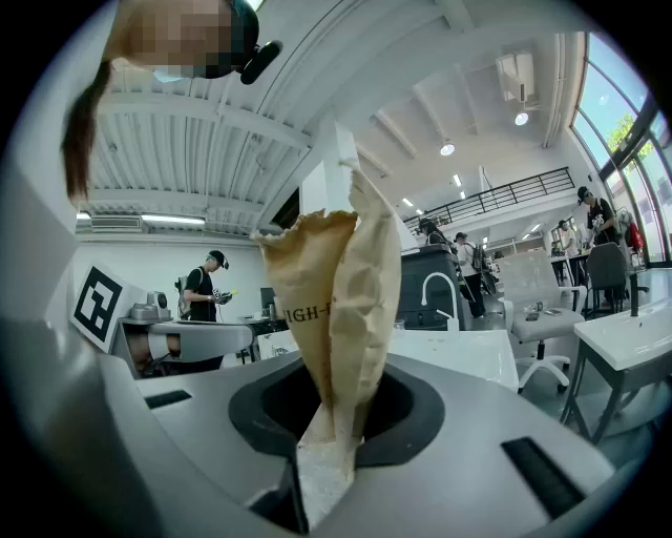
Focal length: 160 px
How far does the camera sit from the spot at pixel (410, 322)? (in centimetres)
102.0 cm, roughly.
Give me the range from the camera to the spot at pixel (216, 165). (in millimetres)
1653 mm, roughly.
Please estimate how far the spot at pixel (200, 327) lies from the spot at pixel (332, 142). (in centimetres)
It's about 161.1 cm.
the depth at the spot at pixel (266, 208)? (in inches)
Approximately 101.4 in.
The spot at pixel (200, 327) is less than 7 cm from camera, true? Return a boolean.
false
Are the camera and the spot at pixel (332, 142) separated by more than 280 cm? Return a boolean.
false
